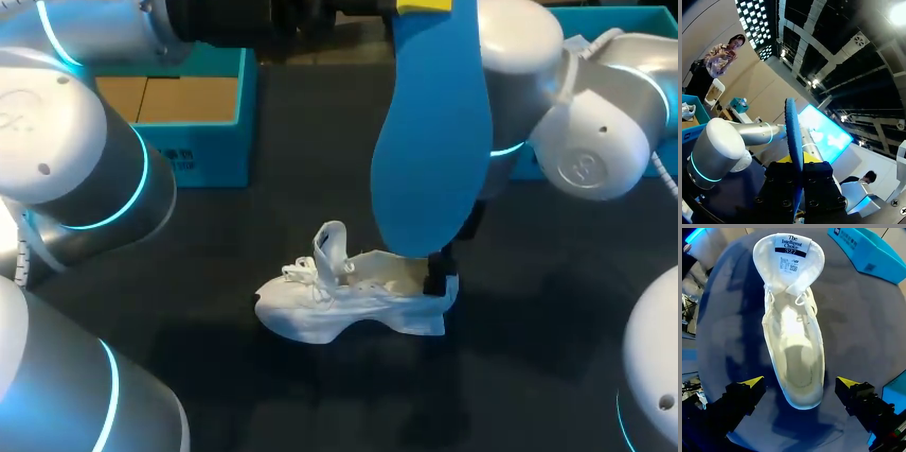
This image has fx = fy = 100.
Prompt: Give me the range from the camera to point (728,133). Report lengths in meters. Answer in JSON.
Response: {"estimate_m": 0.15}

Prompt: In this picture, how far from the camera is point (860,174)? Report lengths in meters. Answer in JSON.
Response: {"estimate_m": 1.68}

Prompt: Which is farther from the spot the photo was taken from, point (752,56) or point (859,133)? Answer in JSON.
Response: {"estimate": "point (859,133)"}

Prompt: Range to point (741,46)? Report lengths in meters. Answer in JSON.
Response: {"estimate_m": 1.77}

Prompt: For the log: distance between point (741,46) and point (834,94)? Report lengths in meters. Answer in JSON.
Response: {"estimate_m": 6.61}

